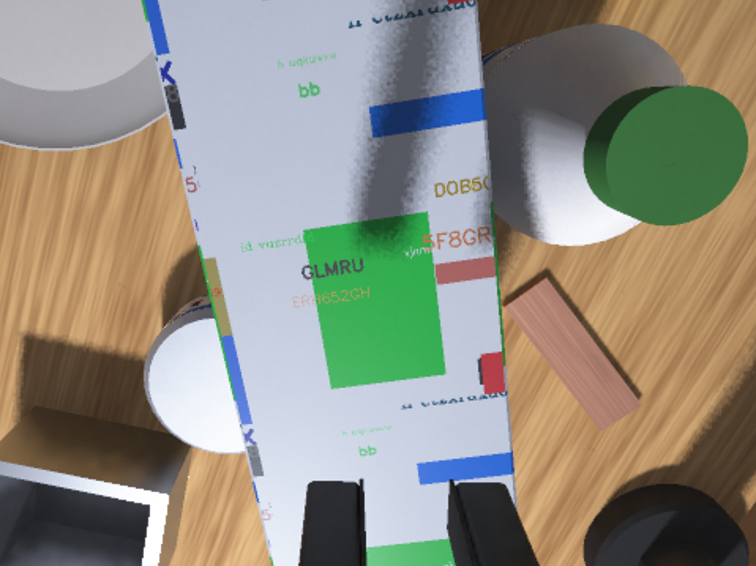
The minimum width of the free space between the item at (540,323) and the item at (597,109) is 5.4 centimetres.
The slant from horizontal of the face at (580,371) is 0 degrees.
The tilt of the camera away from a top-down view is 18 degrees.
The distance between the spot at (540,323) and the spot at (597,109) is 19.4 centimetres.
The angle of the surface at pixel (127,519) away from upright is 90 degrees.
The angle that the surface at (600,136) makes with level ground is 89 degrees.
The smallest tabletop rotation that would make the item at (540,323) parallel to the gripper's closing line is 51 degrees.
